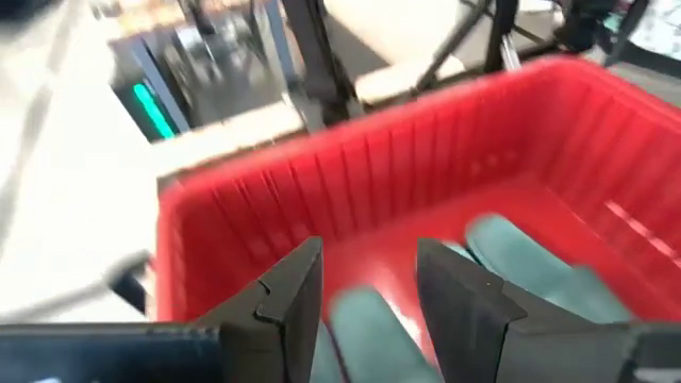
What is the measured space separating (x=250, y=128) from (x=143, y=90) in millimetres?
1445

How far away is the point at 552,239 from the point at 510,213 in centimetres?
6.8

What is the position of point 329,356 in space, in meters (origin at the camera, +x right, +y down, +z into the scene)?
(-0.016, 0.193, 0.408)

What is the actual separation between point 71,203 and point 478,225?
2210 millimetres

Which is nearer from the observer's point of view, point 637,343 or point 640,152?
point 637,343

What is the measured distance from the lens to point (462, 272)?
80 mm

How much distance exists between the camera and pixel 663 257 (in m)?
0.392

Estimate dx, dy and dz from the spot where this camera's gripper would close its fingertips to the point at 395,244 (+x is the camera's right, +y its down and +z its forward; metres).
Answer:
(0.070, 0.057, 0.415)

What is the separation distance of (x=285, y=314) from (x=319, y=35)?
63.0cm

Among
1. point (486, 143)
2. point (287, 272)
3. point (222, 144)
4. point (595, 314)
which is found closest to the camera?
point (287, 272)

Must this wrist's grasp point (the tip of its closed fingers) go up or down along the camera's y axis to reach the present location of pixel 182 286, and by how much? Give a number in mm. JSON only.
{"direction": "down", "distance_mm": 71}

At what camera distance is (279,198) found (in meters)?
0.432

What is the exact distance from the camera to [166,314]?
29.1 cm

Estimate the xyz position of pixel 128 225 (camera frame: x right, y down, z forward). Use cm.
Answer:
(-109.6, 15.7, 174.7)

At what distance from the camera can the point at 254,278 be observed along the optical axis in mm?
502

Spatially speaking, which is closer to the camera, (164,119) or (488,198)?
(488,198)

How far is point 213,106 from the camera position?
6.435 feet

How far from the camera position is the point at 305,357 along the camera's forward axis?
7.9cm

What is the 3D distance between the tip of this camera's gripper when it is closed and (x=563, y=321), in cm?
5.8

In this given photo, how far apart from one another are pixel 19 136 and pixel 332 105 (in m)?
2.833

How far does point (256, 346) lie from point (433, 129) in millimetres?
446

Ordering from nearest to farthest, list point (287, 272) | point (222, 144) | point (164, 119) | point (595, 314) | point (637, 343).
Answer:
point (637, 343)
point (287, 272)
point (595, 314)
point (222, 144)
point (164, 119)

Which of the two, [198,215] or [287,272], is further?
[198,215]

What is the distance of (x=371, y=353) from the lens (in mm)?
406

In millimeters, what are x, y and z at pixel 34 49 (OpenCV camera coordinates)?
(-3011, -1416, 3335)

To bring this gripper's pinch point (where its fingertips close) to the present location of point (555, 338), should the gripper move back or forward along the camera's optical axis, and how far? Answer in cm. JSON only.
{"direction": "back", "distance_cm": 6.2}

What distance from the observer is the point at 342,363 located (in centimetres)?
41.4
